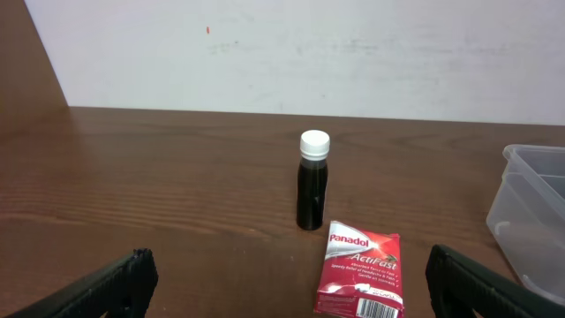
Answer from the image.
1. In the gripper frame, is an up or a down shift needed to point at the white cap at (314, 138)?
Shift down.
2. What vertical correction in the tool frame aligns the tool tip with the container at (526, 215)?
You'd move 9.3 cm down.
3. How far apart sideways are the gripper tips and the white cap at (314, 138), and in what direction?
Estimate: 3.0 cm right.
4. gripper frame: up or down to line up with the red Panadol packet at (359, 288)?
It's down.
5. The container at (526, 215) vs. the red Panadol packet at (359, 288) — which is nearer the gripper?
Nearer: the red Panadol packet
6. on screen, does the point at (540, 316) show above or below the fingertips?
The point at (540, 316) appears below the fingertips in the picture.
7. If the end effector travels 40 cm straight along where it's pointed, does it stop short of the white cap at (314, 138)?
no
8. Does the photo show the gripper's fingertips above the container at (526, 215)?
No.
